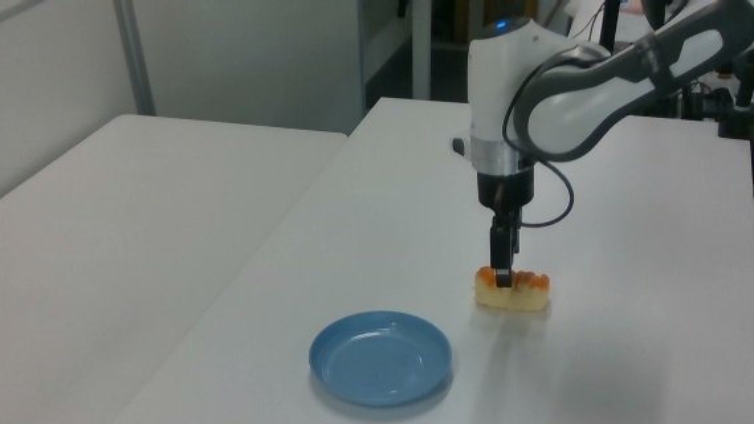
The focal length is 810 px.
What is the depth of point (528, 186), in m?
1.069
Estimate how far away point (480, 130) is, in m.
1.029
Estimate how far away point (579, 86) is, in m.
0.873
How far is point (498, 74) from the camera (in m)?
0.972
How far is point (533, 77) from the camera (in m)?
0.981
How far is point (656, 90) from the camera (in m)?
0.853
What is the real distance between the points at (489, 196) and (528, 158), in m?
0.074
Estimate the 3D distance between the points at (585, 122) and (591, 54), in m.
0.119
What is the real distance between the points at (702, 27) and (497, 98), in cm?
24.5
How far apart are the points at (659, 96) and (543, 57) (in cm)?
16.3
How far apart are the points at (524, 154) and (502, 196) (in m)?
0.065
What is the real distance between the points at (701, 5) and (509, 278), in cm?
42.4
